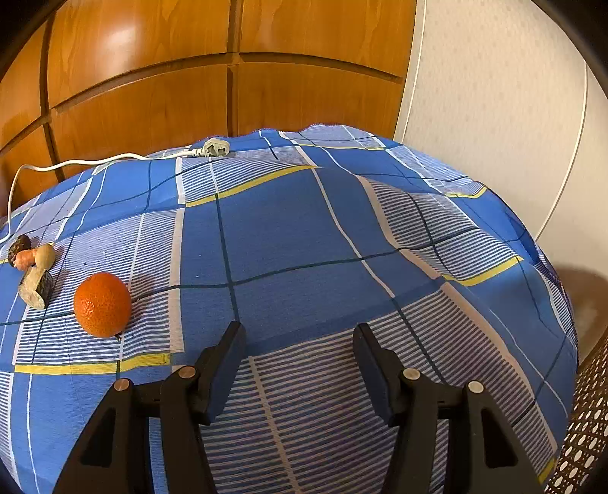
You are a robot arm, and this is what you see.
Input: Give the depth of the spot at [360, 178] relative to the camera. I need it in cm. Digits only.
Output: 20.9
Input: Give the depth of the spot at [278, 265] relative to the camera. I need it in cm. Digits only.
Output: 15.9
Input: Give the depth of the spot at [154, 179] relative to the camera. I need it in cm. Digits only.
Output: 22.1
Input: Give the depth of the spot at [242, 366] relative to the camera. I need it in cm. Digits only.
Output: 10.7
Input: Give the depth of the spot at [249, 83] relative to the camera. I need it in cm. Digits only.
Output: 31.6
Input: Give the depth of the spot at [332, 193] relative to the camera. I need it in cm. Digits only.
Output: 20.5
